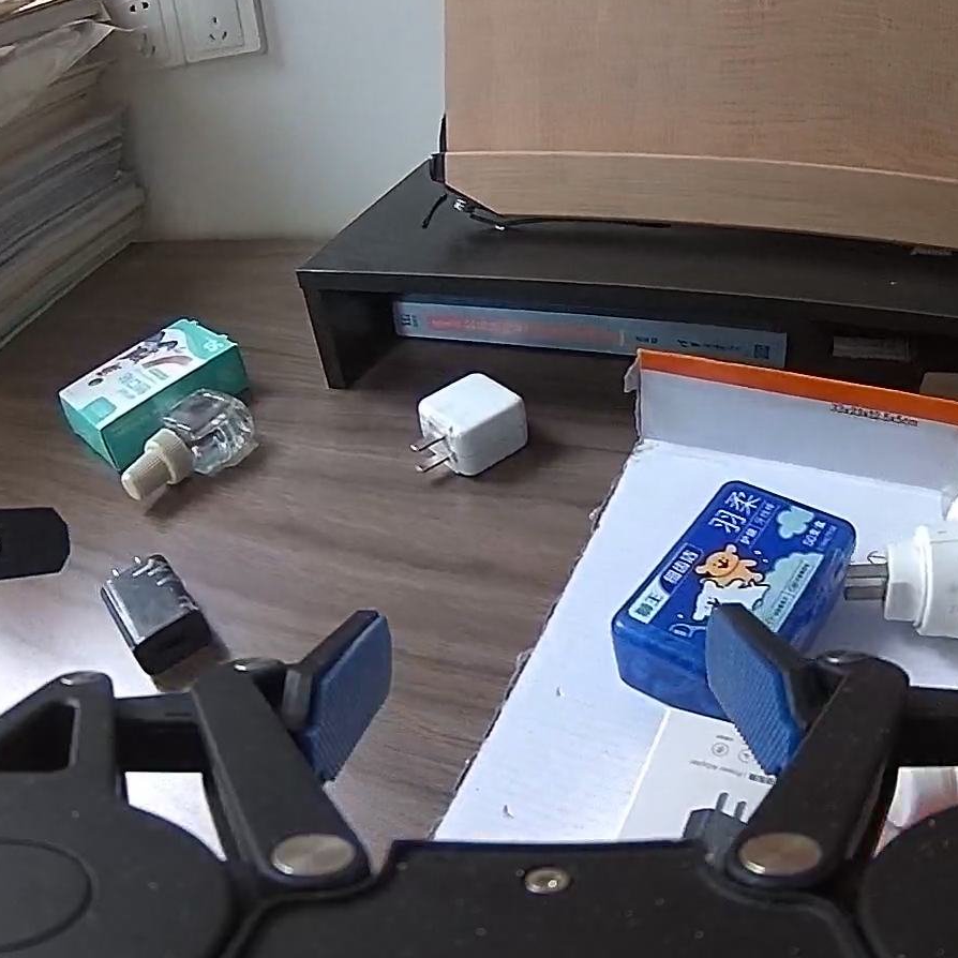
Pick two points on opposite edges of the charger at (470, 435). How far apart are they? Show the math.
True size ≈ 4.6 cm
Edge pixels: (446, 387), (487, 468)
Size in pixels = √((487 − 446)² + (468 − 387)²) = 91 px
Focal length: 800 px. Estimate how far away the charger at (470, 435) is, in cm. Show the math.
Distance from the camera = focal length × true size / size in pixels = 800 × 4.6 / 91 = 40.4 cm
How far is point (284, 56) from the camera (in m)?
0.569
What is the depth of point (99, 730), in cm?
7.1
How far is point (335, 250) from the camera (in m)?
0.429
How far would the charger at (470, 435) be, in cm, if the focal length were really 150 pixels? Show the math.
Distance from the camera = focal length × true size / size in pixels = 150 × 4.6 / 91 = 7.6 cm
